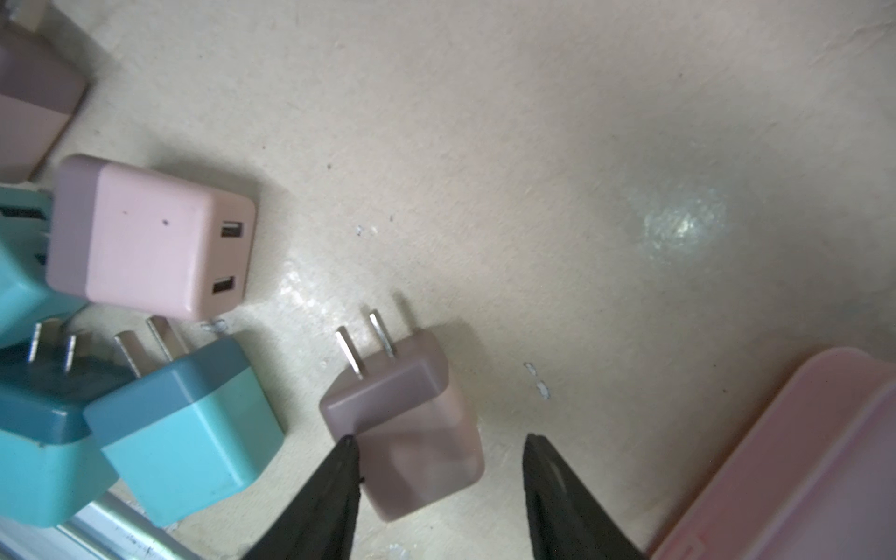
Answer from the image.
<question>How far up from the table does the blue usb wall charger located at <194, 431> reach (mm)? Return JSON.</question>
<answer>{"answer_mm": 26}</answer>
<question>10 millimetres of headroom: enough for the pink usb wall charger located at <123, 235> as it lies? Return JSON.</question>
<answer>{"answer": false}</answer>
